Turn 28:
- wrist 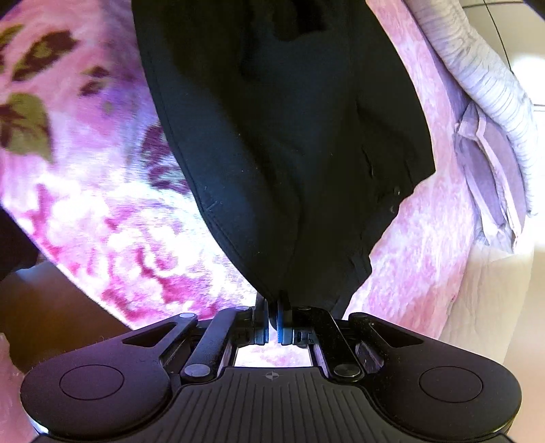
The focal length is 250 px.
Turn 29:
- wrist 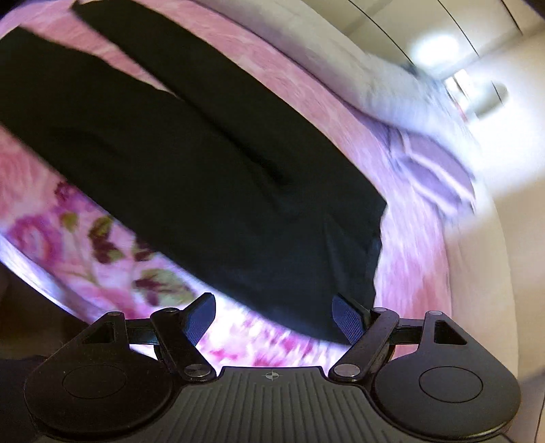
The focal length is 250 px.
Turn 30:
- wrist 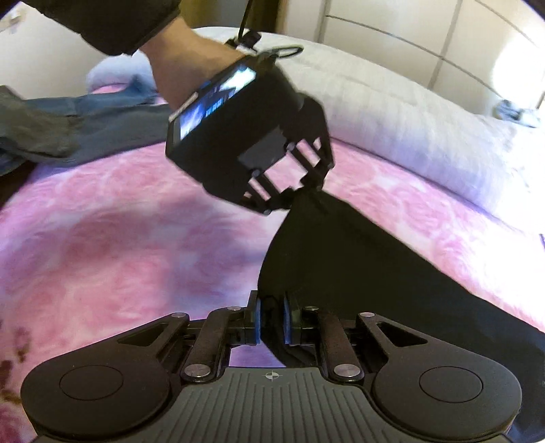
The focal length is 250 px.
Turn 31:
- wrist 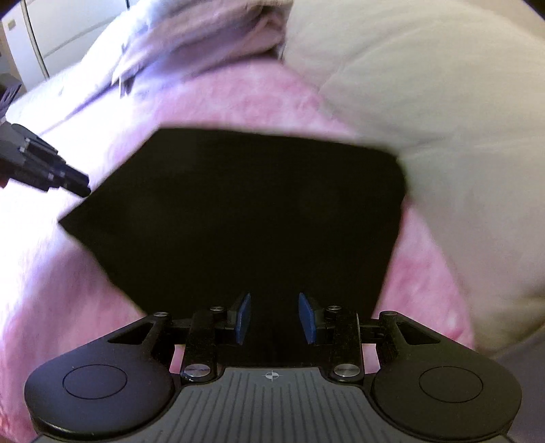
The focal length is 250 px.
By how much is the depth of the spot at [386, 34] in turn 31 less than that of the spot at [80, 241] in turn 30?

92 mm

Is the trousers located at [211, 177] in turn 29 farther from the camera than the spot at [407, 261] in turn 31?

yes

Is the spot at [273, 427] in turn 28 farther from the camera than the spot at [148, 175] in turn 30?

no

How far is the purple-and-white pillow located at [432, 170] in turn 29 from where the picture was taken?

775 mm

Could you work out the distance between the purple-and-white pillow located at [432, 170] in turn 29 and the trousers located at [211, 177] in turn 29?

817 mm

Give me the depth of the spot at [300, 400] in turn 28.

47 mm

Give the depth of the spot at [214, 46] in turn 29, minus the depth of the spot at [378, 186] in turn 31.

276 mm

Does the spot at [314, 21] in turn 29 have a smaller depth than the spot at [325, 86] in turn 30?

no

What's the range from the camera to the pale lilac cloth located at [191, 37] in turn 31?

465 mm

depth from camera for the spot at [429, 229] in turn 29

849 mm

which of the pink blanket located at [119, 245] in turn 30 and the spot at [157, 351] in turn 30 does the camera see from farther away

the pink blanket located at [119, 245] in turn 30

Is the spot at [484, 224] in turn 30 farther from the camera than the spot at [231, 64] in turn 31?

no

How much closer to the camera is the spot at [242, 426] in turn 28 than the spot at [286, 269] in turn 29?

349 mm

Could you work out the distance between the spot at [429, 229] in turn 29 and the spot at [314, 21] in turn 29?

922 mm

